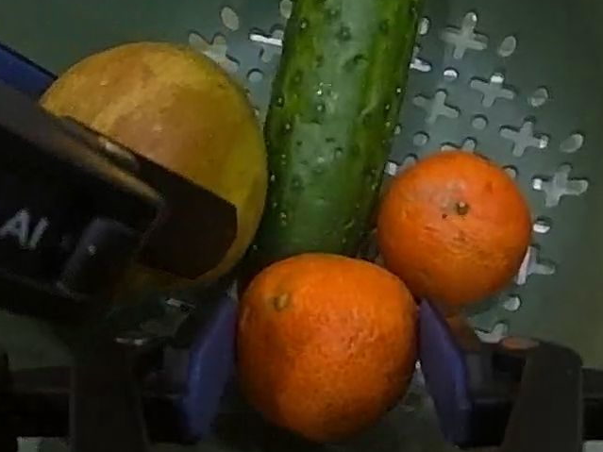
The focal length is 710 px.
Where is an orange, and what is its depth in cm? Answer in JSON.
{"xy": [326, 342], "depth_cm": 13.1}
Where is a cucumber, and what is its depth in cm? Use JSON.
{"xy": [351, 26], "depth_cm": 19.1}
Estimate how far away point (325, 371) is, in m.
0.130
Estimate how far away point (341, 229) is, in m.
0.190
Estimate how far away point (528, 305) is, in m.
0.195
